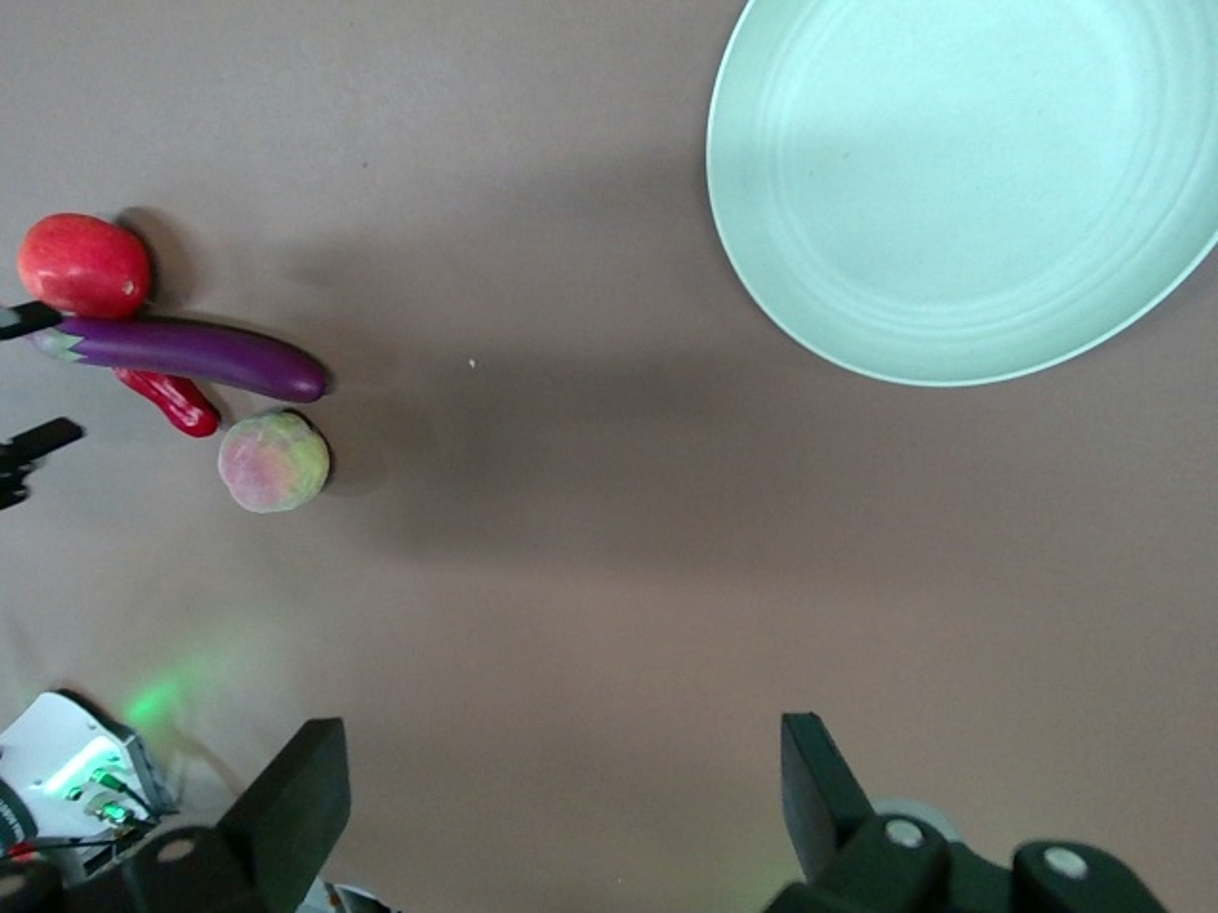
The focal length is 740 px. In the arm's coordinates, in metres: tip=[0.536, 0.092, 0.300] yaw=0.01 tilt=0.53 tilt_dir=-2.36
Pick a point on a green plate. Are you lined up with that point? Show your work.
Green plate: at (971, 181)
Spot straight below the gripper: (793, 339)
Gap right in the image ≈ 0.075 m
Gap up in the image ≈ 0.086 m
Image right, in the arm's axes = (cos(yaw), sin(yaw)) = (cos(0.01), sin(0.01)) = (1.000, 0.010)
Image up, in the arm's axes = (-sin(yaw), cos(yaw)) = (-0.010, 1.000)
Move = gap right × image right + gap up × image up = 0.075 × (1.000, 0.010) + 0.086 × (-0.010, 1.000) = (0.074, 0.087) m
Target = tip + move = (0.536, 0.092) + (0.074, 0.087) = (0.610, 0.179) m
Distance to move = √(0.074² + 0.087²) = 0.114 m
Lined up (within 0.02 m)? 0.114 ≥ 0.02, so no
